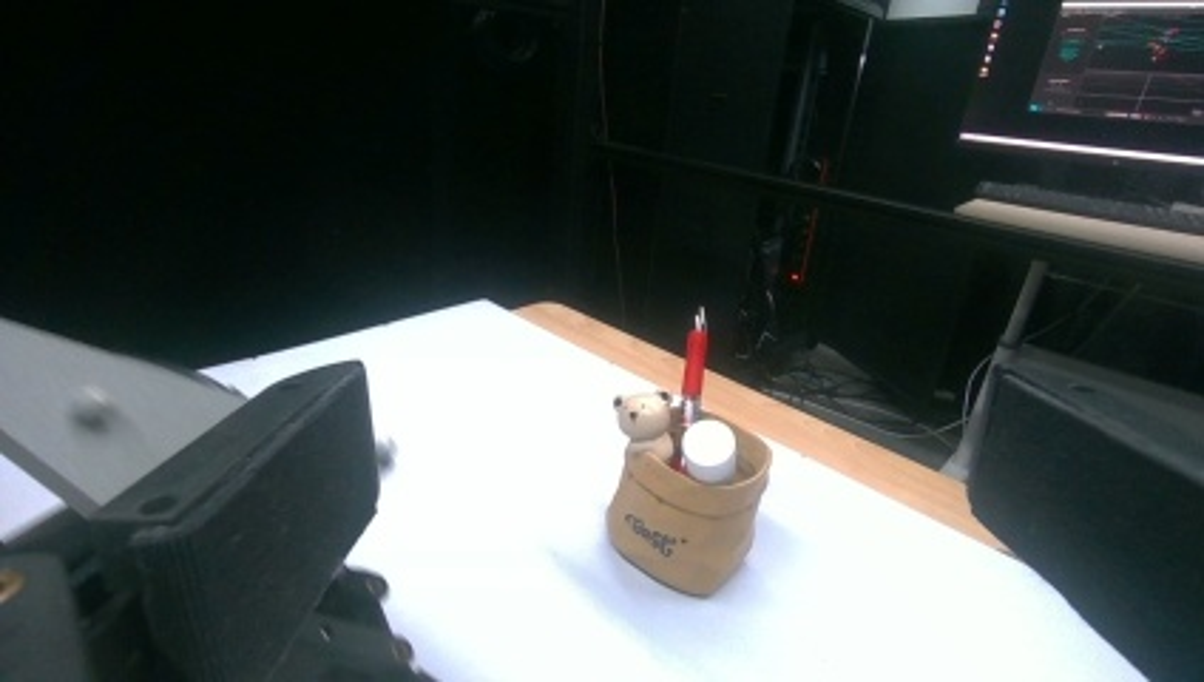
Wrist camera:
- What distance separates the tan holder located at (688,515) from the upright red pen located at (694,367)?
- That's roughly 87mm.
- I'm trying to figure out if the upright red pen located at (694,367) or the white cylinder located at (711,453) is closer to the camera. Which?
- The white cylinder is closest.
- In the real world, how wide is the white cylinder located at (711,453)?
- About 24mm.
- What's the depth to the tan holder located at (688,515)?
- I'd estimate 313mm.
